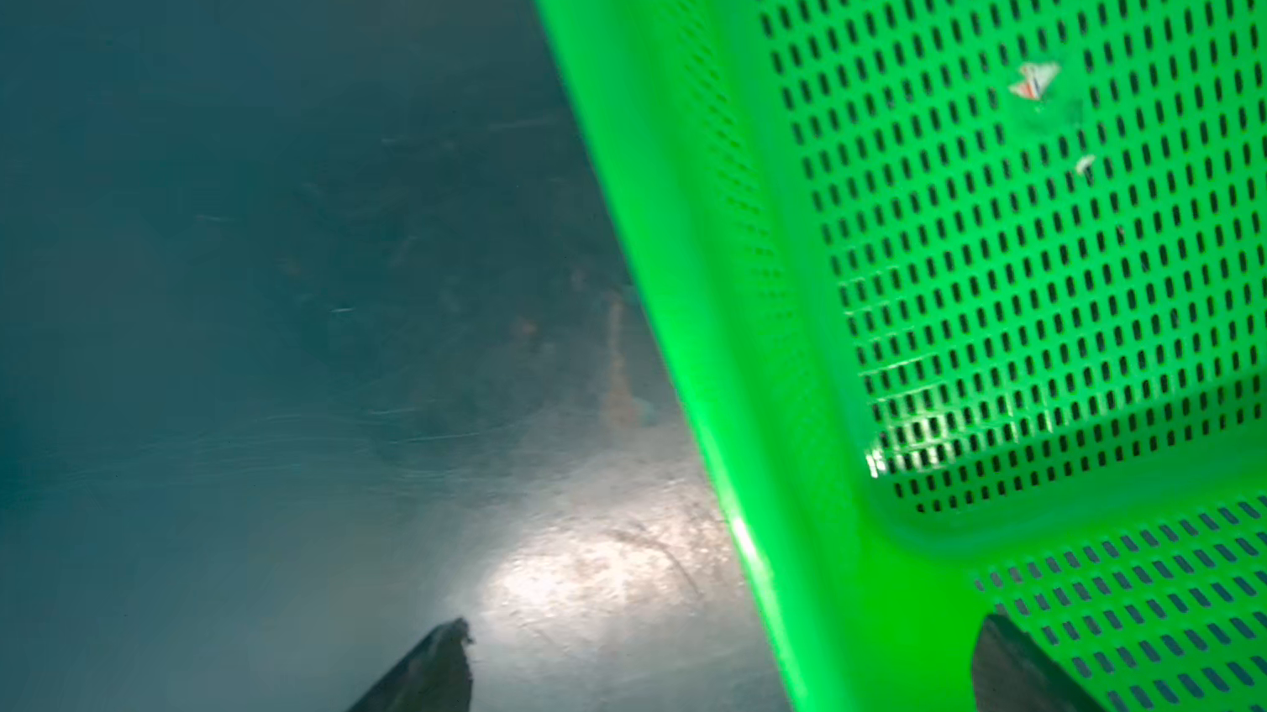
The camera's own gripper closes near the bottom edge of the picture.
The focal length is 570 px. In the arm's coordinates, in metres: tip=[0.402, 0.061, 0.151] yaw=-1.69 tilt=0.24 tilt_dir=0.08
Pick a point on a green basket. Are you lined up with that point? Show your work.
Green basket: pixel (770, 388)
Spot straight below the gripper: (709, 517)
Offset right in the picture: about 0.015 m
Offset up in the picture: about 0.025 m
Picture right, in the arm's axes = (cos(yaw), sin(yaw)) = (cos(-1.69), sin(-1.69)) = (-0.119, -0.993)
Picture up, in the arm's axes = (-sin(yaw), cos(yaw)) = (0.993, -0.119)
Move = offset right * picture right + offset up * picture up = 0.015 * (-0.119, -0.993) + 0.025 * (0.993, -0.119) = (0.023, -0.018) m
New position = tip + move = (0.402, 0.061) + (0.023, -0.018) = (0.425, 0.043) m
Distance to move = sqrt(0.023^2 + (-0.018)^2) = 0.029 m
Lined up (within 0.02 m)? 0.029 >= 0.02, so no
